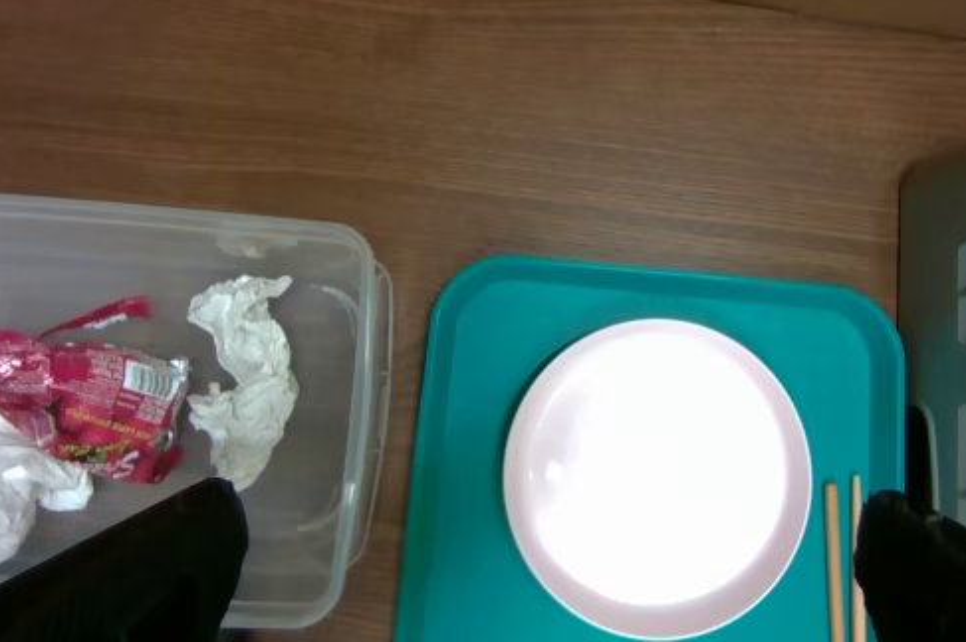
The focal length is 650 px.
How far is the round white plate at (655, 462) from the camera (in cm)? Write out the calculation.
Real size ~ 18.5 cm
Edge pixels: (504, 479), (810, 479)
Apparent size = 810 - 504 = 306 px
Depth = focal length * real size / apparent size = 650 * 18.5 / 306 = 39.3 cm
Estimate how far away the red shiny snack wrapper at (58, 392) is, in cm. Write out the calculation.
Real size ~ 5.9 cm
Edge pixels: (49, 449), (66, 344)
Apparent size = sqrt((66 - 49)**2 + (449 - 344)**2) = 106 px
Depth = focal length * real size / apparent size = 650 * 5.9 / 106 = 36.2 cm
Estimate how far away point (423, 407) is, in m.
0.39
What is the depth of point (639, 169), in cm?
43.6
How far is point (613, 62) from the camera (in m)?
0.45
